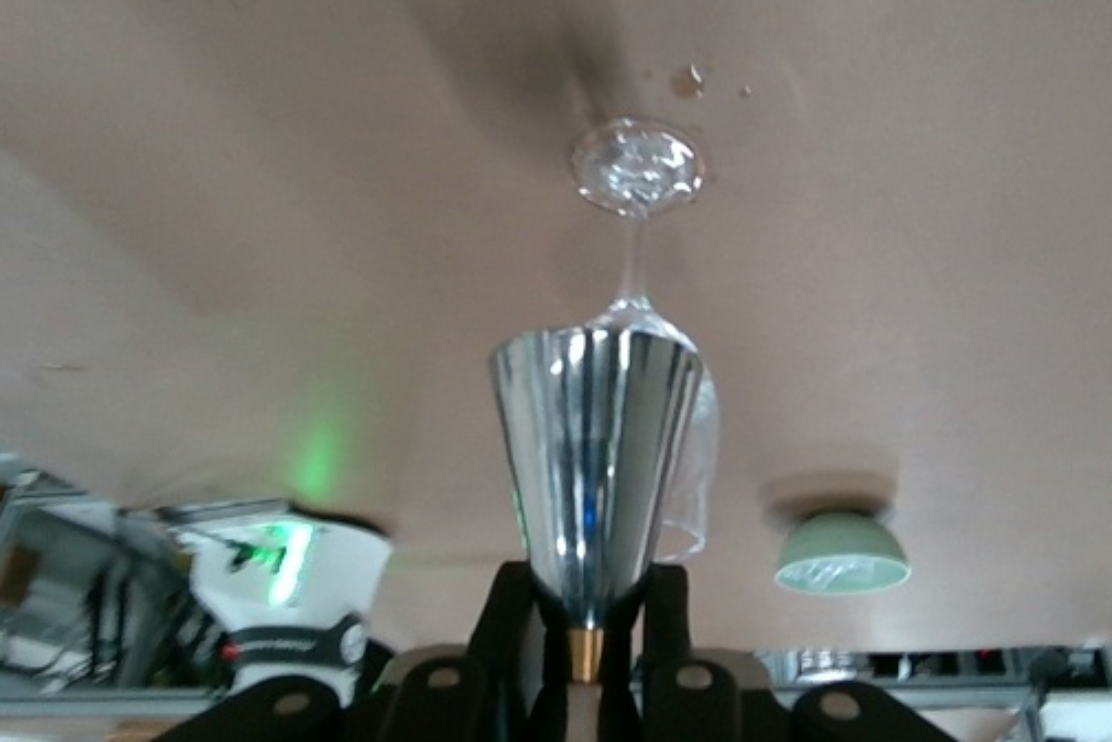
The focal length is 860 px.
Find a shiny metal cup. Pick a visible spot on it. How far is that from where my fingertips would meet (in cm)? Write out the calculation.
Where the fingertips would meet: pixel (589, 647), depth: about 16.4 cm
Shiny metal cup: pixel (595, 397), depth: about 14.5 cm
Ahead = object depth - fingertip depth = 14.5 - 16.4 = -1.9 cm
Right of the fingertips: about 0.2 cm
Down from the fingertips: about -5.0 cm
Straight-line distance = sqrt(ahead^2 + right^2 + down^2) = sqrt((-1.9)^2 + 0.2^2 + (-5.0)^2) = 5.4 cm
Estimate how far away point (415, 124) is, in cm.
41.5
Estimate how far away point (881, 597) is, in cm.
114.4
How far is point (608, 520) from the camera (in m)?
0.139
